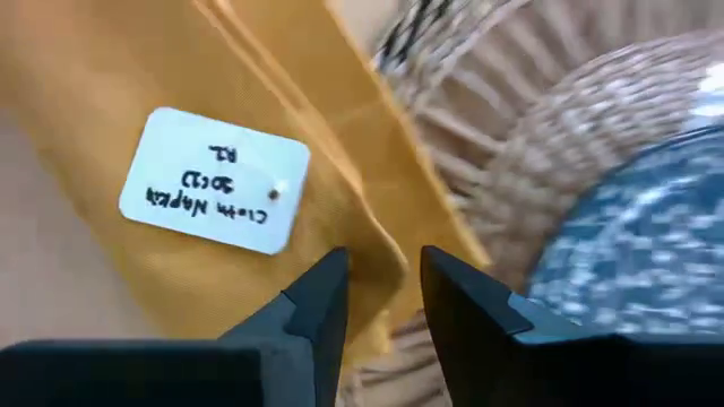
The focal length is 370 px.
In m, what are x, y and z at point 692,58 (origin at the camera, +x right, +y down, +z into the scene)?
(0.148, -0.065, 0.163)

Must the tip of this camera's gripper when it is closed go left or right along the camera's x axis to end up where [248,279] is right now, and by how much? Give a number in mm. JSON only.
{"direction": "left", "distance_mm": 48}

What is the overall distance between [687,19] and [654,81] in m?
0.031

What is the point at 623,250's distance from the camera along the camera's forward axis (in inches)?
5.90

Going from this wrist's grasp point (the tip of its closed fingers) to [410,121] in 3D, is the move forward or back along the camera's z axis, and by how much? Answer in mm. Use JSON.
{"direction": "forward", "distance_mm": 36}

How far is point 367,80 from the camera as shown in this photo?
0.449 ft

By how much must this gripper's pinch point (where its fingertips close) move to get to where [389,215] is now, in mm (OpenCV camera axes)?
(0, -14, 29)

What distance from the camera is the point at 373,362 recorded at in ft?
0.484

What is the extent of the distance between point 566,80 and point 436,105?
59 mm

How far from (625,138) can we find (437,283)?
0.128 meters

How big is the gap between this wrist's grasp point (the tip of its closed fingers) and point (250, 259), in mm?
50

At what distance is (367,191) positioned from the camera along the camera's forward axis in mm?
137

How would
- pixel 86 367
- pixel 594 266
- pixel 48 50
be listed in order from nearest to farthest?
pixel 86 367 → pixel 48 50 → pixel 594 266

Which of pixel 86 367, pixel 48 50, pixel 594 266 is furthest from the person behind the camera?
pixel 594 266

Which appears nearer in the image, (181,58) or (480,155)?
(181,58)

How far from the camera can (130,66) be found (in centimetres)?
12.2

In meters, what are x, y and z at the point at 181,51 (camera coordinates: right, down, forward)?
(-0.060, -0.051, 0.121)

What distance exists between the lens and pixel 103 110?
0.121 metres

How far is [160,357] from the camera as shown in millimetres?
35

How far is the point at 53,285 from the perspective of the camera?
0.130 m

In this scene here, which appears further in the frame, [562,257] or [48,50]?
[562,257]

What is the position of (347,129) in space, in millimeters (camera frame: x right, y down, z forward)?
(-5, -28, 136)

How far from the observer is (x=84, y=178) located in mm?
124

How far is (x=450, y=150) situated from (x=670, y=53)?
0.362 ft

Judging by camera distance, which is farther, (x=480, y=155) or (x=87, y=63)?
(x=480, y=155)

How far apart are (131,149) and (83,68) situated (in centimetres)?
3.1

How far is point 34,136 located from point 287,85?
0.089 meters
